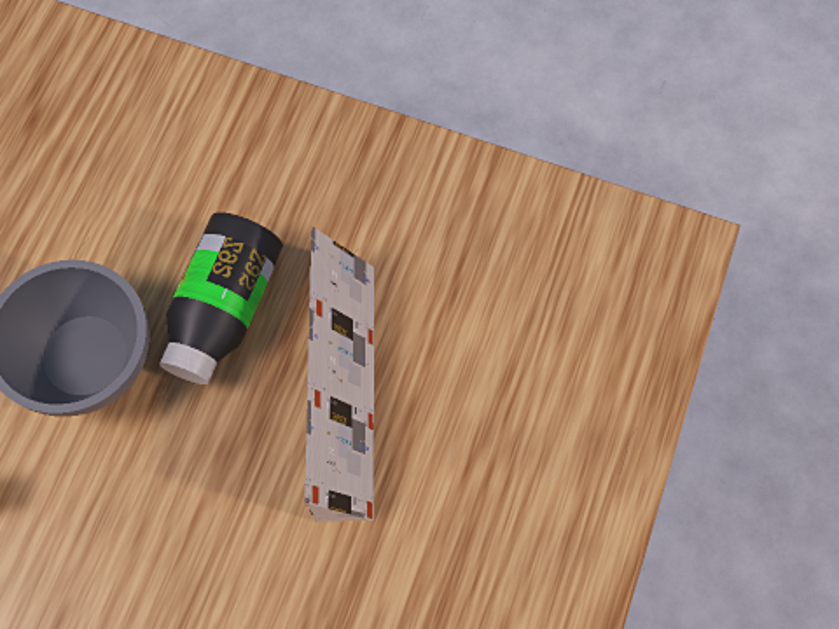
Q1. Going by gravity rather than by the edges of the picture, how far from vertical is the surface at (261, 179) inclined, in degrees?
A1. 90 degrees

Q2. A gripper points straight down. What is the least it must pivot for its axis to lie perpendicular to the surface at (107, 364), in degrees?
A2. 0 degrees

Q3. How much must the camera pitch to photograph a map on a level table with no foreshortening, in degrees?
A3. 19 degrees

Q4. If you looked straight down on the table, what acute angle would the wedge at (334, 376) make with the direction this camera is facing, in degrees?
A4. 1 degree

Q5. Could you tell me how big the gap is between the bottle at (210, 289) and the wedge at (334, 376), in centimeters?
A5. 2 centimetres

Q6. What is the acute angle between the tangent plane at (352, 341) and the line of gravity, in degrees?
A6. 27 degrees

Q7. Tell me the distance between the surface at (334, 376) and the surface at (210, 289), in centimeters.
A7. 9 centimetres

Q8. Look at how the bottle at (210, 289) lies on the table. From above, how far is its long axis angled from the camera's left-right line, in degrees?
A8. 70 degrees

